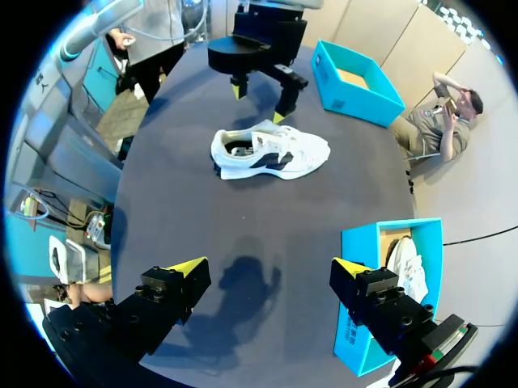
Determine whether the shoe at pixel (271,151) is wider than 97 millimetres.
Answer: Yes
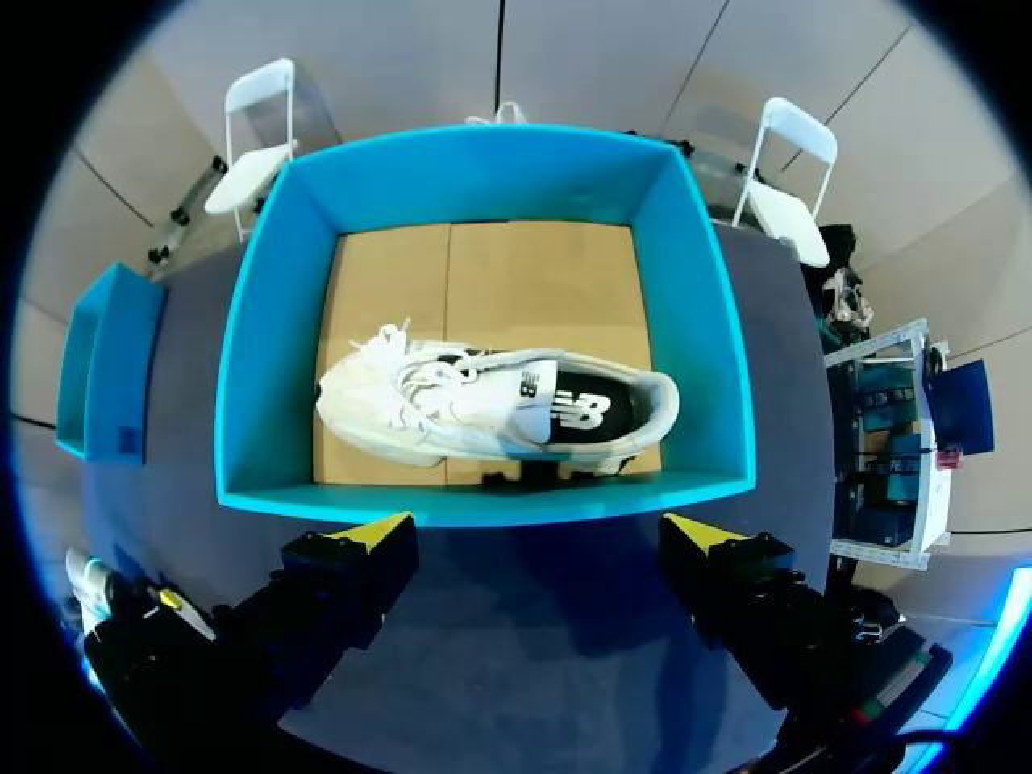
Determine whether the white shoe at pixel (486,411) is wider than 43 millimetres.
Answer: Yes
